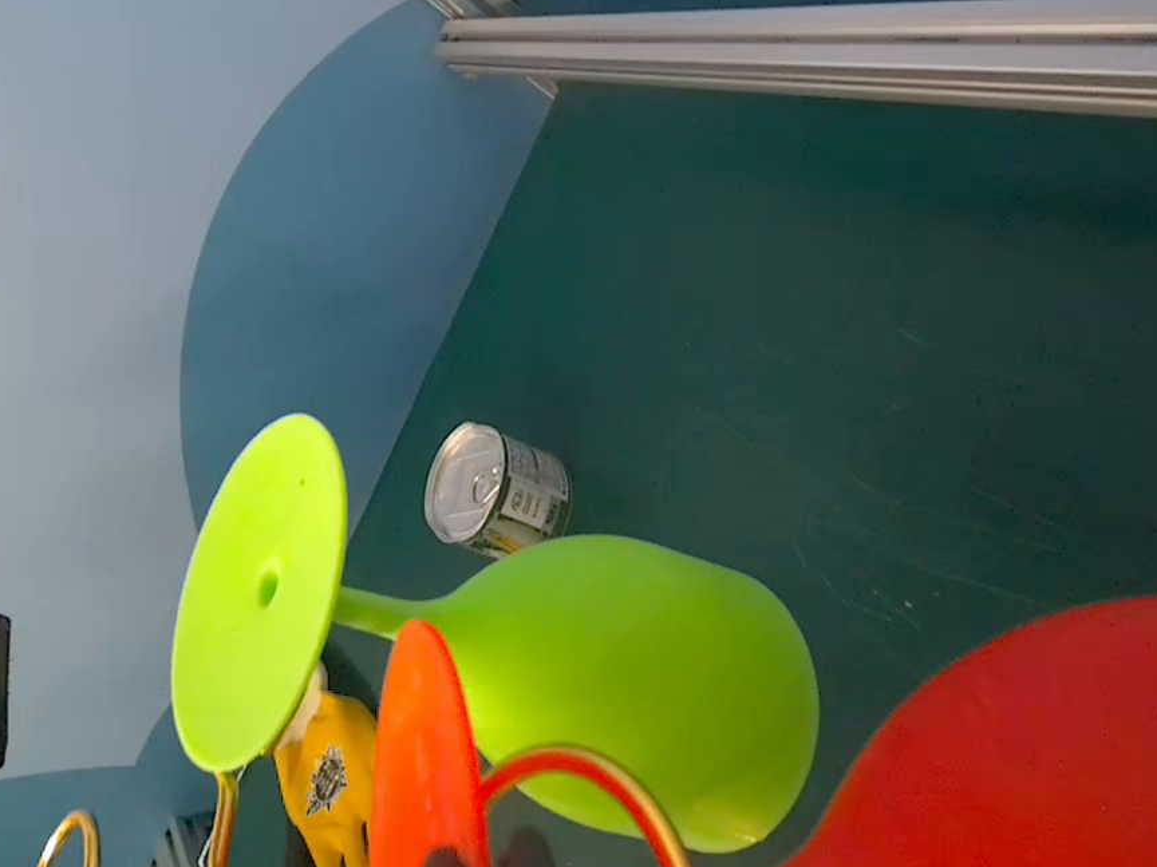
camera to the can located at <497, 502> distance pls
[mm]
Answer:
545 mm.
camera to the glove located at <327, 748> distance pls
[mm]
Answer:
646 mm.
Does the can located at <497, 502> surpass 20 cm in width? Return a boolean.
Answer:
False
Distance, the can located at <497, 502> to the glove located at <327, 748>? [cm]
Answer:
23.7 cm.
